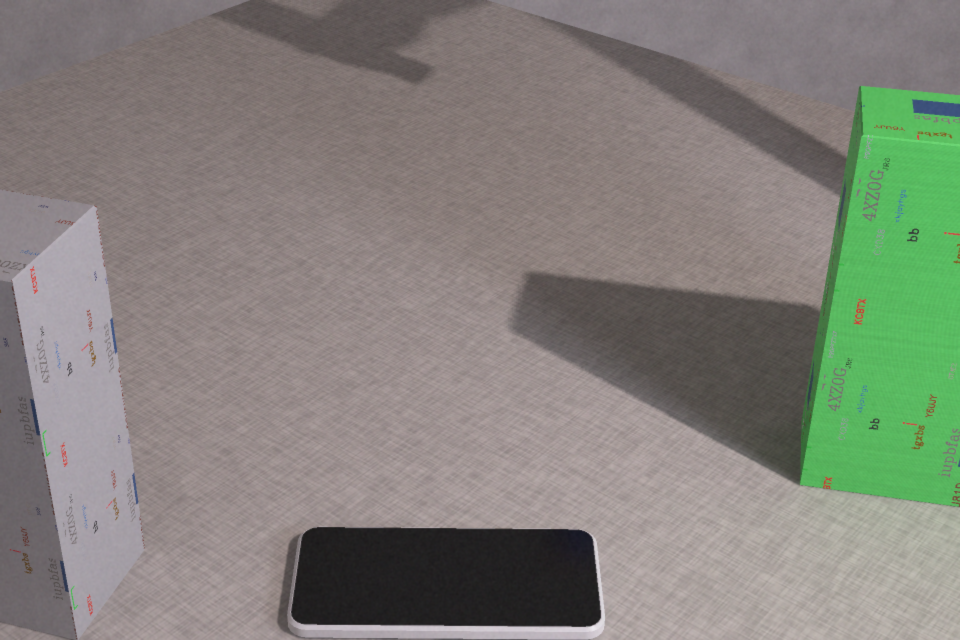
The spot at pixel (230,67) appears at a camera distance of 127.3 cm.
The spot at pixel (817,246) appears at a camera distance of 102.7 cm.
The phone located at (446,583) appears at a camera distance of 72.0 cm.
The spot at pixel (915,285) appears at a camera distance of 72.3 cm.
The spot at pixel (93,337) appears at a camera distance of 65.7 cm.
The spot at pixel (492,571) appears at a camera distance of 72.8 cm.
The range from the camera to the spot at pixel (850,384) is 76.1 cm.
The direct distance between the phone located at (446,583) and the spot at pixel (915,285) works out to 27.6 cm.
